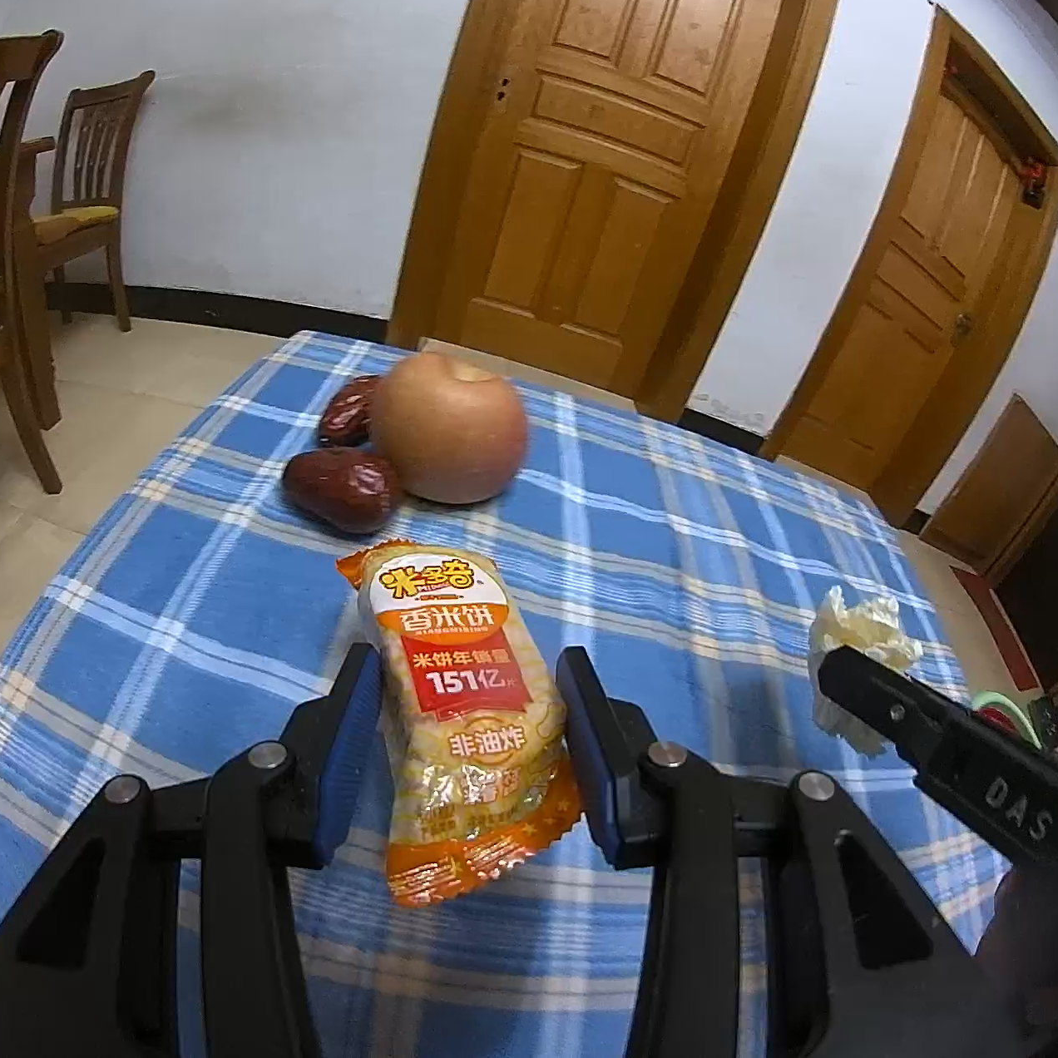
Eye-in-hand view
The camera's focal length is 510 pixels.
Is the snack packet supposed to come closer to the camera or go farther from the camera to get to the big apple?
farther
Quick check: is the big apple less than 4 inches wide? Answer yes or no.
Yes
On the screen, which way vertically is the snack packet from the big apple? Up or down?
down
